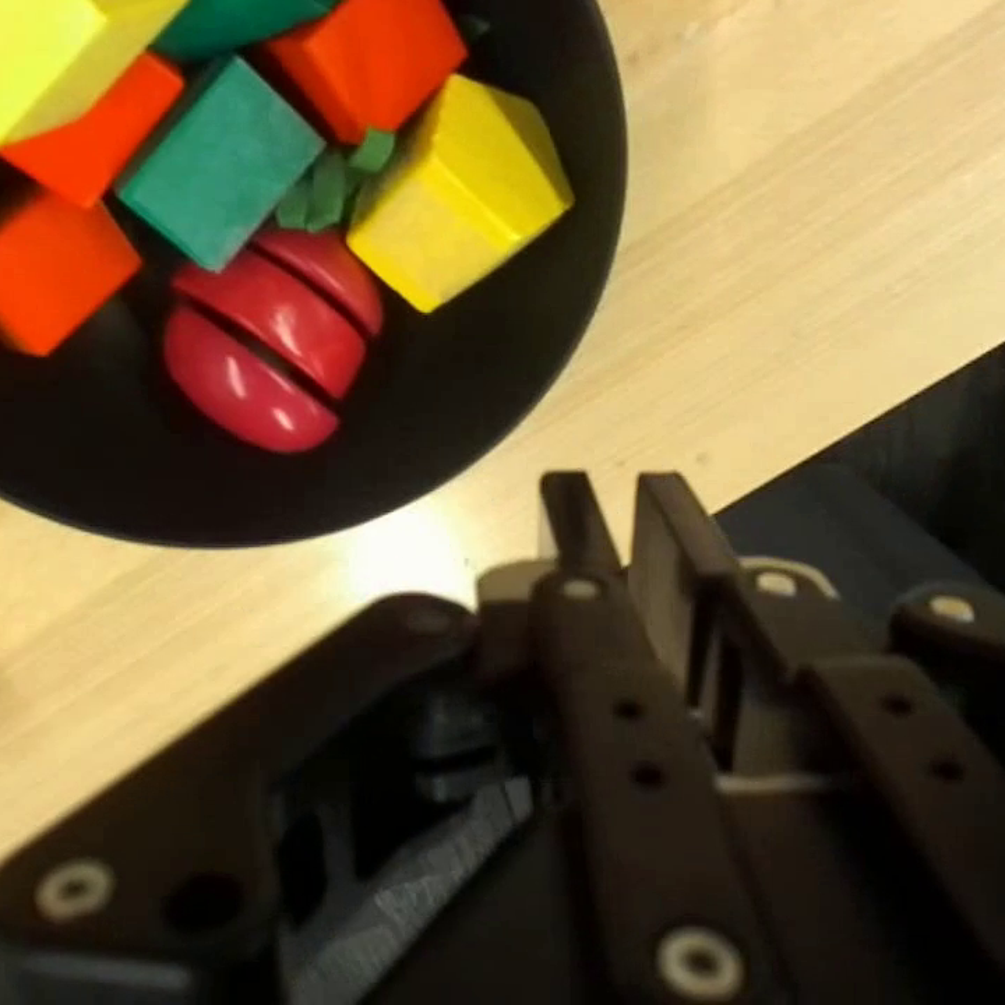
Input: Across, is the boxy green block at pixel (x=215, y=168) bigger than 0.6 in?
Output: yes
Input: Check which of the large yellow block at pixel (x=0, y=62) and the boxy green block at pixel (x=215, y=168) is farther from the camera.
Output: The boxy green block, by depth.
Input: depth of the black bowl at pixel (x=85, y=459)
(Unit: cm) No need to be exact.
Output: 24 cm or so.
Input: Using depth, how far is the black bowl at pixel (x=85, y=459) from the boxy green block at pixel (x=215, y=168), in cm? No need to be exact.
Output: I'd say 7 cm.
